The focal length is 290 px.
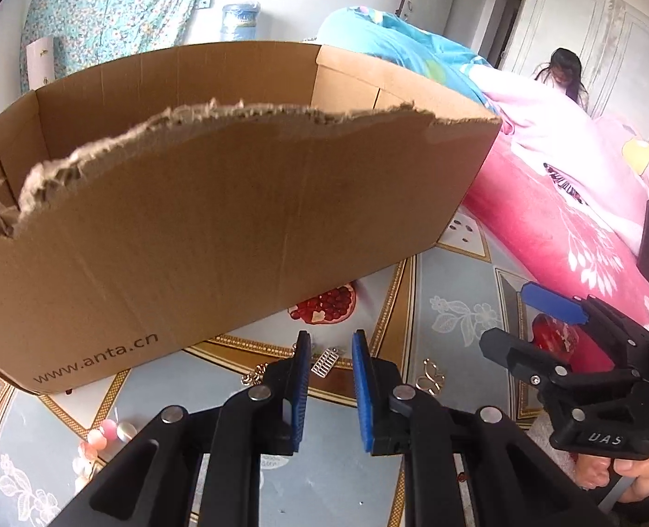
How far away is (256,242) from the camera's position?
0.10m

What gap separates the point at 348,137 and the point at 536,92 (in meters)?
0.58

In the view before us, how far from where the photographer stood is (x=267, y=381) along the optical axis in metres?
0.09

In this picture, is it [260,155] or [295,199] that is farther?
[295,199]

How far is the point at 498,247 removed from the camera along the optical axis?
23.5 cm

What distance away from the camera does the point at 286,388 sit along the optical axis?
82 mm

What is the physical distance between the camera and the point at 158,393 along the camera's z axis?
0.11 m

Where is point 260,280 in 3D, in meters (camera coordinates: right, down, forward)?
(-0.028, 0.007, 0.122)

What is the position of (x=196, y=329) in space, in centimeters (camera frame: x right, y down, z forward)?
(-6.0, 3.1, 12.1)

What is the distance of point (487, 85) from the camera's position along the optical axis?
44.3 cm

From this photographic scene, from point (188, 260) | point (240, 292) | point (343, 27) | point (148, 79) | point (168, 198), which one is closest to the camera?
point (168, 198)

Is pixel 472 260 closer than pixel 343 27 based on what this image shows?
Yes

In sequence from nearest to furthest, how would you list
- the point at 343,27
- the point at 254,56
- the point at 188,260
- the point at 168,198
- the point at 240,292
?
the point at 168,198 → the point at 188,260 → the point at 240,292 → the point at 254,56 → the point at 343,27

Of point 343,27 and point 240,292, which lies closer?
point 240,292

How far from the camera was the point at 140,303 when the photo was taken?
0.09m

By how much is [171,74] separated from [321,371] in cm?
26.6

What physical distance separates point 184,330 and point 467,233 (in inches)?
9.28

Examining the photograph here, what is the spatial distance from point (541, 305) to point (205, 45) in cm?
35.5

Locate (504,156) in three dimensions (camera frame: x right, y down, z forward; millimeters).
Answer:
(259, -157, 331)

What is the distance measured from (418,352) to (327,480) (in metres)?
0.09

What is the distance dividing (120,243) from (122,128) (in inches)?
8.40

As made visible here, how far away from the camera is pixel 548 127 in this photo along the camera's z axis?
0.37 metres

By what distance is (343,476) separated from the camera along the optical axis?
10.0 centimetres
